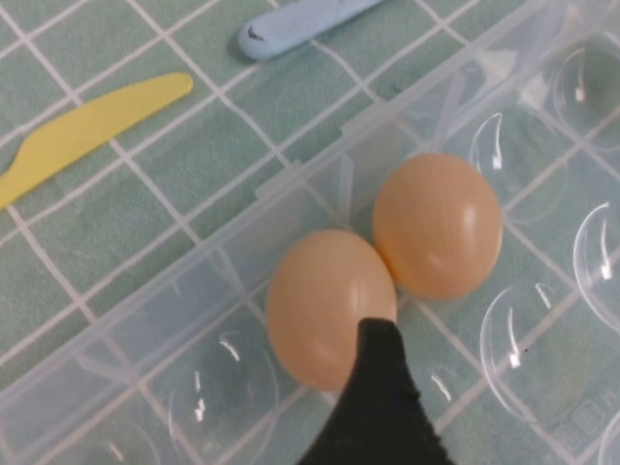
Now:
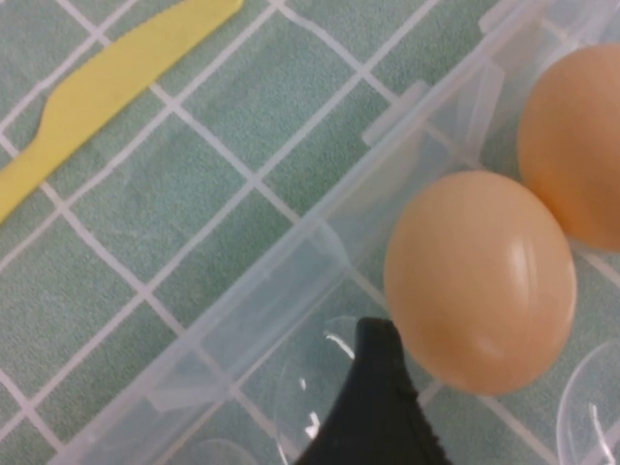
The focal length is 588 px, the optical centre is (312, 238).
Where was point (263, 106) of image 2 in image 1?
[197, 167]
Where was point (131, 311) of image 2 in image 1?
[66, 315]
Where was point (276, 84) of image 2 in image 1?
[209, 152]
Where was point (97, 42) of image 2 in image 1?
[71, 101]
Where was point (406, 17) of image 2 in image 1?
[312, 116]
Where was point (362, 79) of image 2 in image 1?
[275, 157]
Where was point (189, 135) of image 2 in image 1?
[135, 182]
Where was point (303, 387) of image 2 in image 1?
[197, 388]
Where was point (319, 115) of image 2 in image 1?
[238, 179]
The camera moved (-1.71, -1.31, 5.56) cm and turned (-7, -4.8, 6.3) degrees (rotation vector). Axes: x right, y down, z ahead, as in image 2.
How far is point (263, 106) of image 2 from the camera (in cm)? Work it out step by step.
Match in image 1: (197, 167)
Lens distortion: small
Corrected for the turn = (197, 167) rotated by (7, 4.8, -6.3) degrees = (234, 105)
Parallax in x = 234 - 263 = -29 px
Pixels from centre = 234 - 312 = -78 px
Depth = (focal length * move right - pixels from centre * move ahead) / parallax = (588 * (-1.71) - (-78) * 5.56) / (-29) = (-1005.48 - (-433.68)) / (-29) = -571.8 / (-29) = 19.7 cm
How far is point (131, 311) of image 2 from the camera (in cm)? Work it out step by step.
Match in image 1: (66, 315)
Lens distortion: small
Corrected for the turn = (66, 315) rotated by (7, 4.8, -6.3) degrees = (130, 264)
Parallax in y = 264 - 311 = -47 px
Pixels from centre = 264 - 238 = 26 px
Depth = (focal length * move down - pixels from centre * move ahead) / parallax = (588 * (-1.31) - 26 * 5.56) / (-47) = (-770.28 - 144.56) / (-47) = -914.84 / (-47) = 19.5 cm
